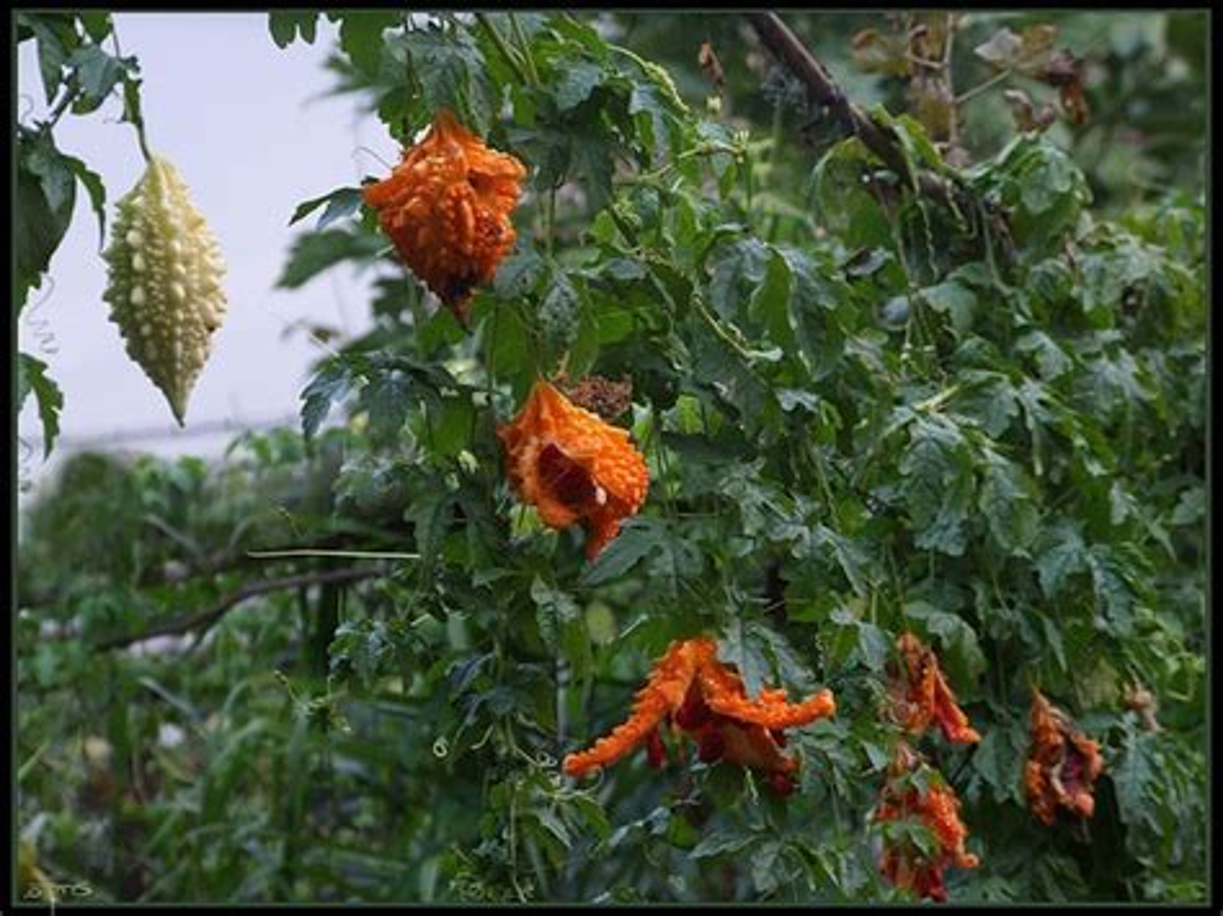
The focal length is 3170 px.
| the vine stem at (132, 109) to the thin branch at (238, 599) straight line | 3.4 ft. |
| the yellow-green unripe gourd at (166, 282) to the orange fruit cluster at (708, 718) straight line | 0.9 ft. |
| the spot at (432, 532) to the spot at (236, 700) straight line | 4.1 ft. |
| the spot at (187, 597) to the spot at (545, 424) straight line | 3.8 ft. |
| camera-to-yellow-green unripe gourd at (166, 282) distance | 4.1 ft. |
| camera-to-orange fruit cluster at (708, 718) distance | 4.2 ft. |
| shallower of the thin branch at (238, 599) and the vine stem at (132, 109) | The vine stem. |
